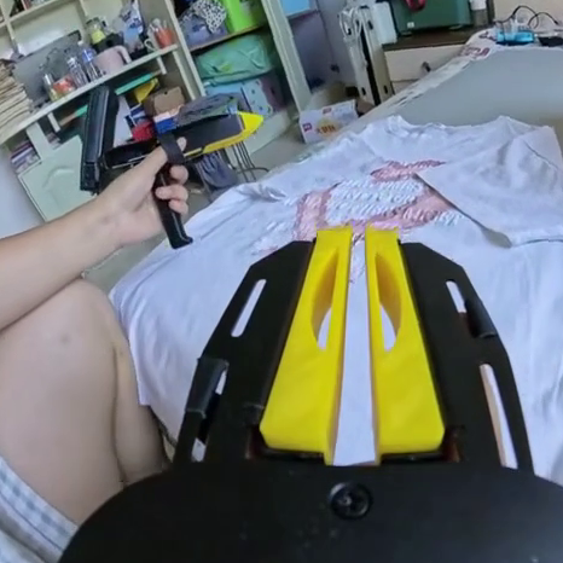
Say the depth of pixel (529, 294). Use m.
0.36 metres
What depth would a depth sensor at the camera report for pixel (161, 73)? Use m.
2.70 metres
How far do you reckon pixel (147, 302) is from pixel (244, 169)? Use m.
2.67 metres
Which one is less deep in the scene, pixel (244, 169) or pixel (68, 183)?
pixel (68, 183)
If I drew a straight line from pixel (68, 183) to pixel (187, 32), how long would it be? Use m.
1.70 metres
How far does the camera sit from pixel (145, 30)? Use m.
2.69 metres
